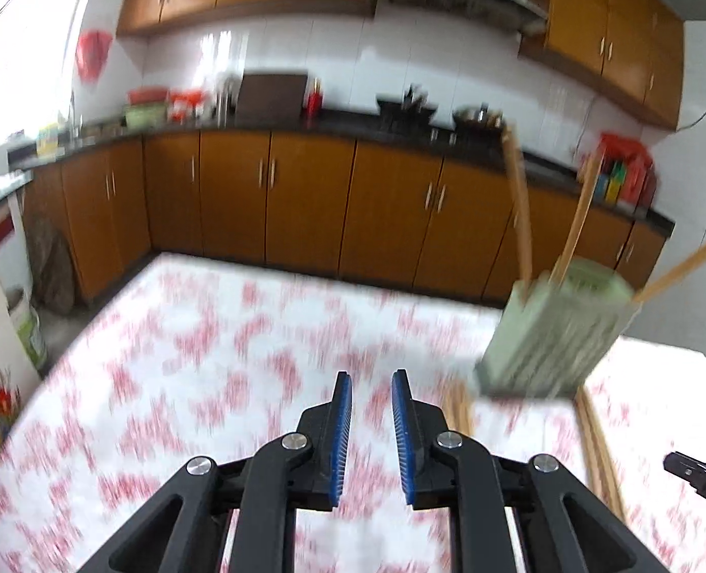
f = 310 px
farther from camera: pixel (579,382) or the wok at (405,107)?
the wok at (405,107)
camera to the pale green chopstick holder at (551,338) distance pls
0.23m
I want to know how far pixel (442,44) is from the red-and-white patterned cloth at (179,357).
1.96m
How do pixel (453,116) and the red-and-white patterned cloth at (179,357) compare, which is closer to the camera?
the red-and-white patterned cloth at (179,357)
distance camera pixel (429,83)
1.51m
Need the farther of pixel (167,465) and pixel (442,44) from the camera.
pixel (442,44)
Where along the depth axis is pixel (207,250), counting from the camera?
1.58m
Pixel (227,257) — depth?
1.59m
